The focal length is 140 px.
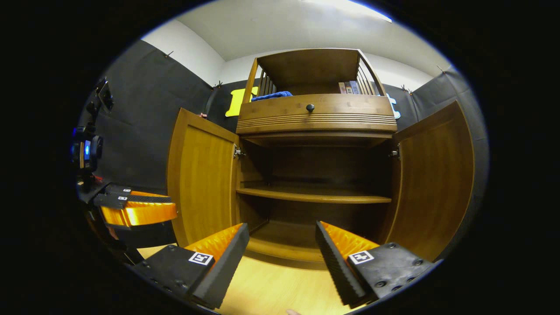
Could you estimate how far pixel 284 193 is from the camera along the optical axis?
0.48m

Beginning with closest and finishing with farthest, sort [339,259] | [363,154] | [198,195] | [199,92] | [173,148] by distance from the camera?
1. [339,259]
2. [173,148]
3. [198,195]
4. [363,154]
5. [199,92]

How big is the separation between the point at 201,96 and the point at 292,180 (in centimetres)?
114.5

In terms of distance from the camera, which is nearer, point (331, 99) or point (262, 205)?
point (331, 99)

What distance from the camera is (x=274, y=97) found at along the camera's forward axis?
0.54 metres

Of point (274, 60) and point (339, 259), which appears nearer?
point (339, 259)

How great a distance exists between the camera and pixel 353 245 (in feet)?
0.27

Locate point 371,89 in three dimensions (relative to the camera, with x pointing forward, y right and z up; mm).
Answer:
(474, 420, 377)

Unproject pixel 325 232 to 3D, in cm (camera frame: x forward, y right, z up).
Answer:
(11.7, 4.4, -8.0)

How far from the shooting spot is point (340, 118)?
0.39m

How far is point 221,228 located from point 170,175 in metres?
0.29

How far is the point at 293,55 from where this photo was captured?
0.58 meters

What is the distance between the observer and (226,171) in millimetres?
453

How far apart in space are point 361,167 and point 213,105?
4.328 feet

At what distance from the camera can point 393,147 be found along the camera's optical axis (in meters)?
0.34

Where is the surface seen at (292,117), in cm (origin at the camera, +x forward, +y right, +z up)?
(44.5, 3.8, 16.5)

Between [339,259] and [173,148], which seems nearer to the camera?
[339,259]

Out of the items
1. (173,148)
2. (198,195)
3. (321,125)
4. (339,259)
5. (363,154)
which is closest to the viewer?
(339,259)

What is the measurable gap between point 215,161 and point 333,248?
15.69 inches

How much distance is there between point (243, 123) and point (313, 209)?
643 millimetres

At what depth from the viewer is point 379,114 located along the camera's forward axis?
34.7 centimetres

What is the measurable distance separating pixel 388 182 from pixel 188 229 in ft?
2.03

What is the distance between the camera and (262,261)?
18.39 inches
